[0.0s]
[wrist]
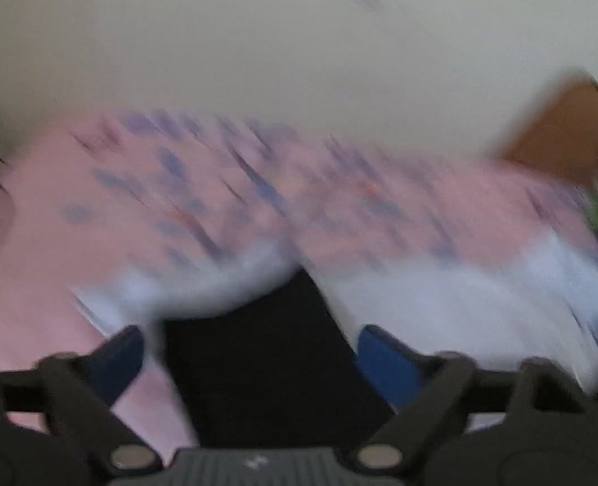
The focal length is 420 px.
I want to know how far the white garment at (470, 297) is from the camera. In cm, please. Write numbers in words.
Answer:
thirty-three centimetres
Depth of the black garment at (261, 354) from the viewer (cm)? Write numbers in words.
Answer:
twenty-six centimetres
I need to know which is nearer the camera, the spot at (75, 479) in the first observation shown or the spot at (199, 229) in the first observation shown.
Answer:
the spot at (75, 479) in the first observation shown
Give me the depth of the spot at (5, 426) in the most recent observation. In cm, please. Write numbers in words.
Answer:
five centimetres
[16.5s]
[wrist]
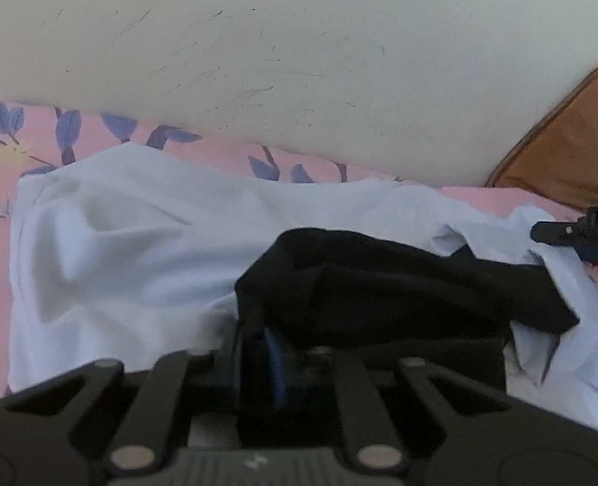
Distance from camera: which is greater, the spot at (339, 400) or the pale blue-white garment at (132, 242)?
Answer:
the pale blue-white garment at (132, 242)
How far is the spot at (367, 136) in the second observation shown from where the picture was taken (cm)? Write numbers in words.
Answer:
thirty-four centimetres
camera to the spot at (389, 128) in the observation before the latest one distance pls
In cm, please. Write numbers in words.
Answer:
fifty-five centimetres
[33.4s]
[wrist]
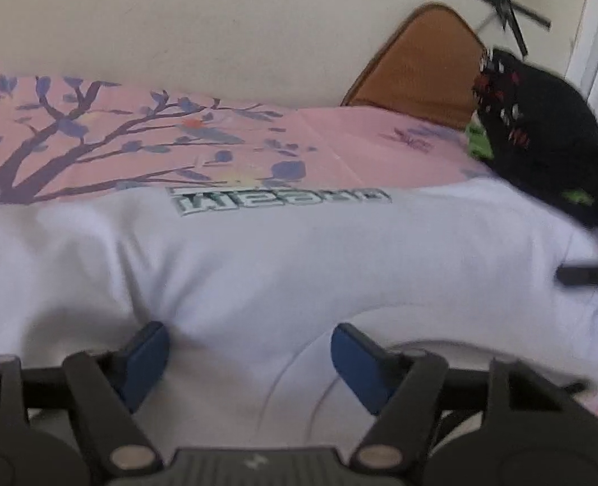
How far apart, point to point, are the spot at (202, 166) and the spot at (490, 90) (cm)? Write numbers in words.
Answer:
forty centimetres
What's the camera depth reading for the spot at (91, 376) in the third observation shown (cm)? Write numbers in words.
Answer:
eight centimetres
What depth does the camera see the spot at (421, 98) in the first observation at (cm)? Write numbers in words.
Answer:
fifty-two centimetres
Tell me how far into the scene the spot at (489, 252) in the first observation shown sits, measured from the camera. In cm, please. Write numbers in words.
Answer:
thirty-eight centimetres
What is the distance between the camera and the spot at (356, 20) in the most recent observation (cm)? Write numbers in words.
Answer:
forty-nine centimetres
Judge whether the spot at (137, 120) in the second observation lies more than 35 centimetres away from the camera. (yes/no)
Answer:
no
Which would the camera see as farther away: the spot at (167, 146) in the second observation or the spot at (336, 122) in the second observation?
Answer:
the spot at (336, 122) in the second observation
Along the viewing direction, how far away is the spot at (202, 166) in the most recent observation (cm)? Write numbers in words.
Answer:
thirty-two centimetres
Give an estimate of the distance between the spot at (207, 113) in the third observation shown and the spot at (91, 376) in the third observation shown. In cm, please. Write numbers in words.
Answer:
forty centimetres
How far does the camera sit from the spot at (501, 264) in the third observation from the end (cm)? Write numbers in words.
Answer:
thirty-seven centimetres
